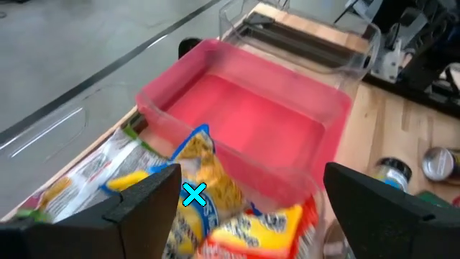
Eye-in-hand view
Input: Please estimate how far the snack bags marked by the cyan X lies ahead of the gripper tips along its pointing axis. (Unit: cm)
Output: About 7.9 centimetres
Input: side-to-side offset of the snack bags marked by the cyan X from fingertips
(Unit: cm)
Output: 4.4 centimetres left
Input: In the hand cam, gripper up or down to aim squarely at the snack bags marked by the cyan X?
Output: Down
